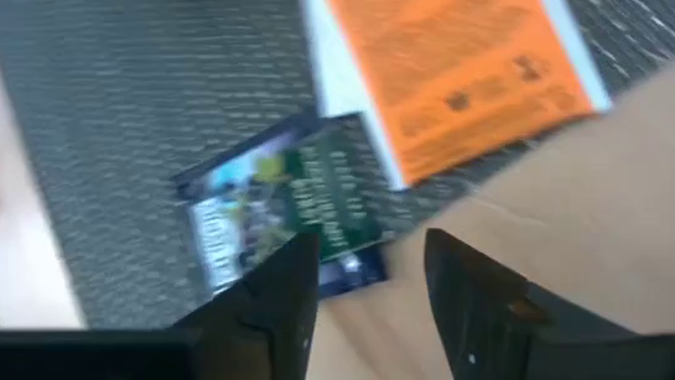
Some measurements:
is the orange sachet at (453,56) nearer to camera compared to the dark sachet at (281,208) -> Yes
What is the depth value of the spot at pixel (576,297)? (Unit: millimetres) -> Roughly 103 mm
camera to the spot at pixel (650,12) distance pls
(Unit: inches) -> Roughly 3.9 in
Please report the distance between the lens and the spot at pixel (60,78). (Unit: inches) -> Roughly 7.8 in
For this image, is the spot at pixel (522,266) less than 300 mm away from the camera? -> Yes
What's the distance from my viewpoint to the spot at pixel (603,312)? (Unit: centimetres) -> Roughly 10.1 cm
